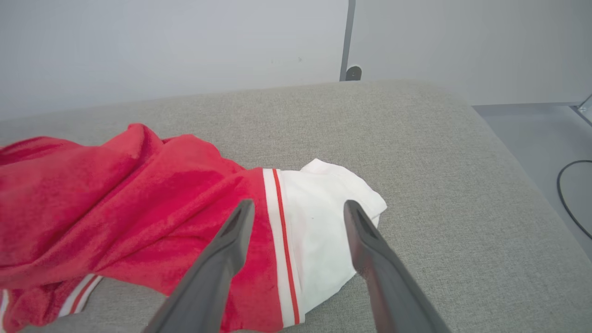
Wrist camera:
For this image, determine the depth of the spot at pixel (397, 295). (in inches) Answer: 2.4
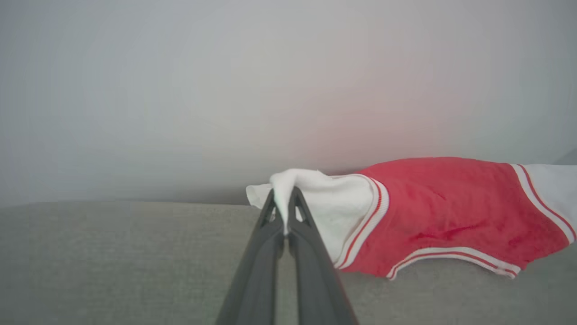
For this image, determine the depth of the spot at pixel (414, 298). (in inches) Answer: 8.0
